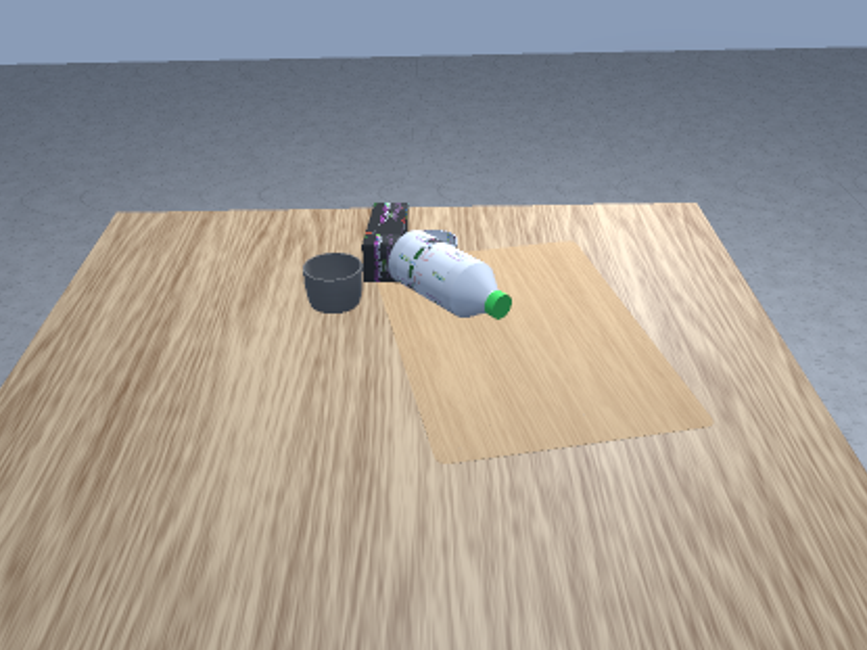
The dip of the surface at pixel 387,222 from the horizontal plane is 0 deg.
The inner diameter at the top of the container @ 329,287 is 6.6 centimetres.
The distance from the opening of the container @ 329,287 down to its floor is 4.0 centimetres.
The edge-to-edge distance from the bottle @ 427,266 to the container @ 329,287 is 3.4 centimetres.
